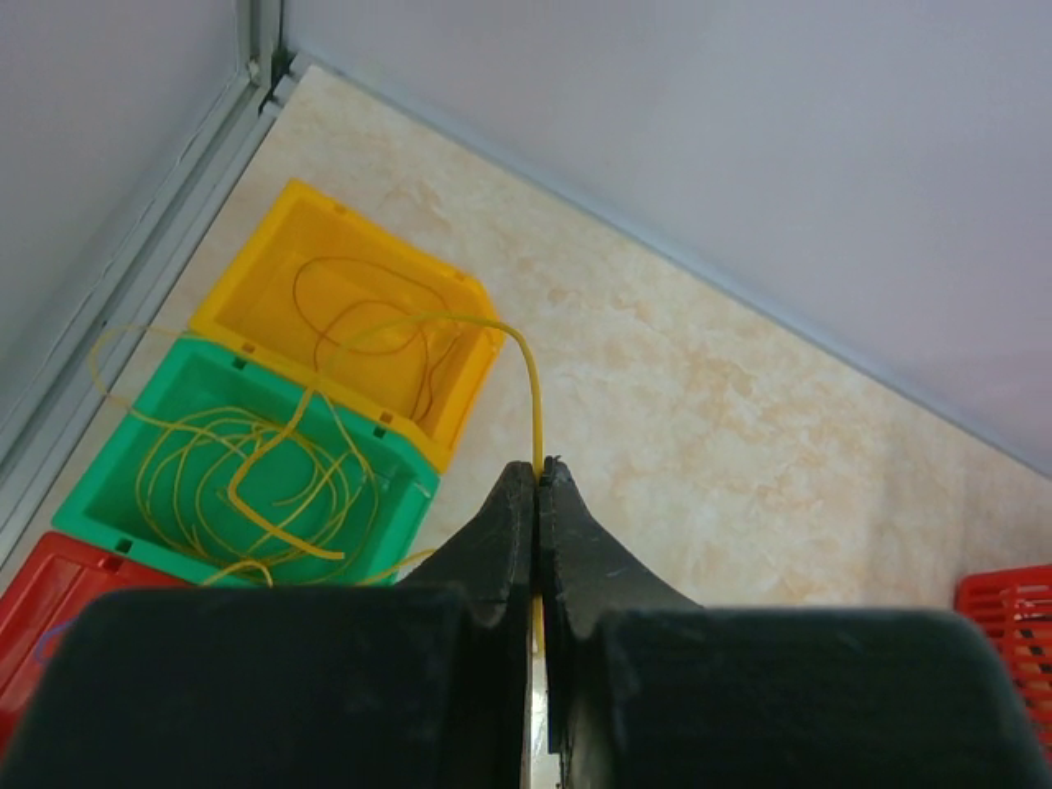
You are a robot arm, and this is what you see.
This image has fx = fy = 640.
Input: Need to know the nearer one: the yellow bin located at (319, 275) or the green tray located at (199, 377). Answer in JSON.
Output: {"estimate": "green tray"}
